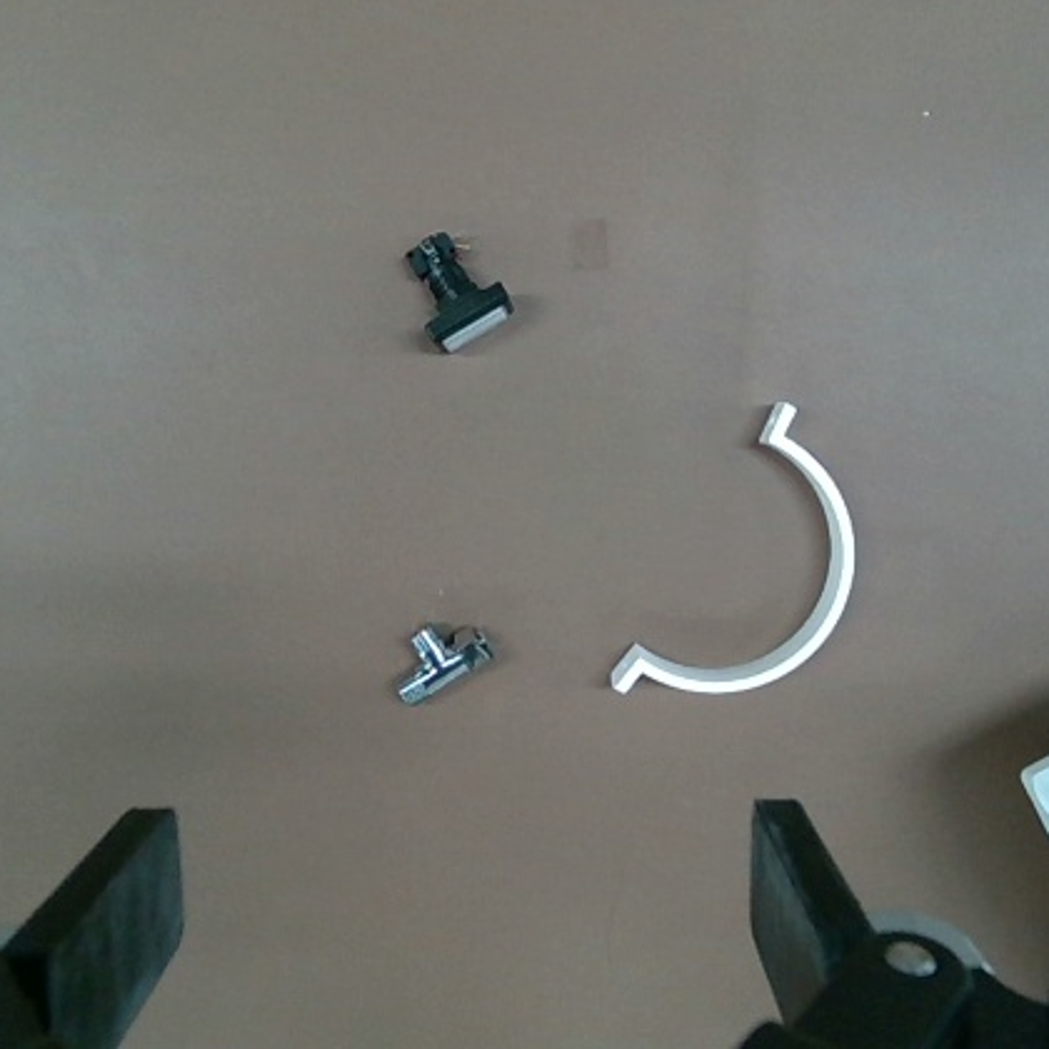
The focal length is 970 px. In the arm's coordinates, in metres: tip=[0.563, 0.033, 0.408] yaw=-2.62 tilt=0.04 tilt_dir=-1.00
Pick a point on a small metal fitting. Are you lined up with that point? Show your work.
Small metal fitting: at (455, 655)
Going straight down, the gripper lands at: (518, 528)
Error right in the image ≈ -0.037 m
Error up in the image ≈ -0.071 m
Image right, in the arm's axes = (cos(yaw), sin(yaw)) = (cos(-2.62), sin(-2.62)) = (-0.867, -0.498)
Image up, in the arm's axes = (-sin(yaw), cos(yaw)) = (0.498, -0.867)
Move = error right × image right + error up × image up = -0.037 × (-0.867, -0.498) + (-0.071) × (0.498, -0.867) = (-0.003, 0.080) m
New position = tip + move = (0.563, 0.033) + (-0.003, 0.080) = (0.560, 0.113) m
Length of the move = √((-0.003)² + 0.080²) = 0.080 m
Lined up (within 0.02 m)? 0.080 ≥ 0.02, so no
